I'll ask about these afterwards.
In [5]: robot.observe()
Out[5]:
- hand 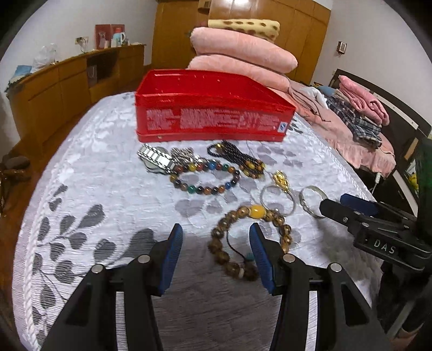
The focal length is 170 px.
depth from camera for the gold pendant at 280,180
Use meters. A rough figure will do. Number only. 0.19
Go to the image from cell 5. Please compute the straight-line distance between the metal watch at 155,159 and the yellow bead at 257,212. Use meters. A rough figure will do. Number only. 0.12
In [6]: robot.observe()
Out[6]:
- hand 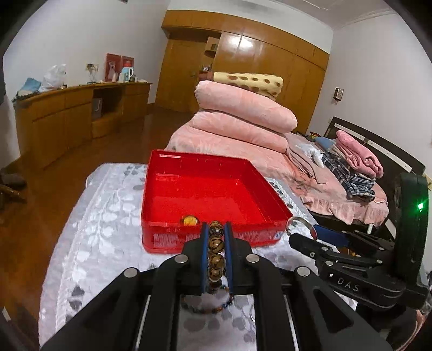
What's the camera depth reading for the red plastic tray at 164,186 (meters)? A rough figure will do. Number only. 0.36
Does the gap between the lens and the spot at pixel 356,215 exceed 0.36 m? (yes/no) yes
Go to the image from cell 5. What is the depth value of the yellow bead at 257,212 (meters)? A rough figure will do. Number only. 0.15
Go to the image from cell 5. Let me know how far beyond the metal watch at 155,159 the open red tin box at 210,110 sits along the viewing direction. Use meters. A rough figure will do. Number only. 0.03
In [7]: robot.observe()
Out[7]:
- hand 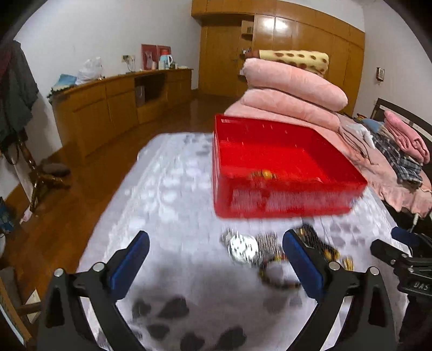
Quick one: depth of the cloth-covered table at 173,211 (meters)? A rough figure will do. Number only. 0.21
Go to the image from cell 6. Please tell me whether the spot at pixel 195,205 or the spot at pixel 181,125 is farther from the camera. spot at pixel 181,125
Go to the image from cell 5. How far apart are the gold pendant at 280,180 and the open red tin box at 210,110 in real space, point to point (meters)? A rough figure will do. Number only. 0.13
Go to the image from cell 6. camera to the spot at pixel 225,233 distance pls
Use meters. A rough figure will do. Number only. 0.10
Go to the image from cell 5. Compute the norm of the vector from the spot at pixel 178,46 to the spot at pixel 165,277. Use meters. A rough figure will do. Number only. 4.03
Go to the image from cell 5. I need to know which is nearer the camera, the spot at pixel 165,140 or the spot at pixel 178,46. spot at pixel 165,140
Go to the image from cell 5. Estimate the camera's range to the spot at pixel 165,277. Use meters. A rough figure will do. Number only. 0.07
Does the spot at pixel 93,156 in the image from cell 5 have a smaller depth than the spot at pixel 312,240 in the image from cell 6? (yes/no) no
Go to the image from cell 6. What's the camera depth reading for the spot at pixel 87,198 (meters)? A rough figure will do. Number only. 0.26
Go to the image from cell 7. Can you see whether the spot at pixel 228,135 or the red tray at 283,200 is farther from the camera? spot at pixel 228,135
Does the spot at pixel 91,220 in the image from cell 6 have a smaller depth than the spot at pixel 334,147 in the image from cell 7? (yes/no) yes
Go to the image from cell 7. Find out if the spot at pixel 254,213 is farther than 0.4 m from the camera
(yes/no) no
